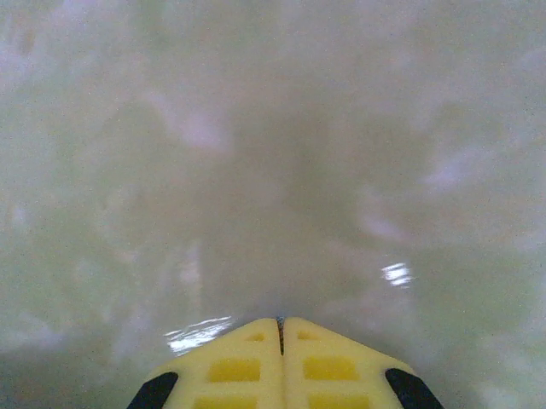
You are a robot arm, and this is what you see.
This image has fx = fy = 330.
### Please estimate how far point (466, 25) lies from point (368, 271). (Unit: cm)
7.8 centimetres

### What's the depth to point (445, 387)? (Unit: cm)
11.3 centimetres

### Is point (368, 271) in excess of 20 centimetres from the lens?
Nope

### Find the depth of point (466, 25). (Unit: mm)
93 millimetres

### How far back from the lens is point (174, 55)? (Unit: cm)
9.6 centimetres

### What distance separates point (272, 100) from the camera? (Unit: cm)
9.8 centimetres

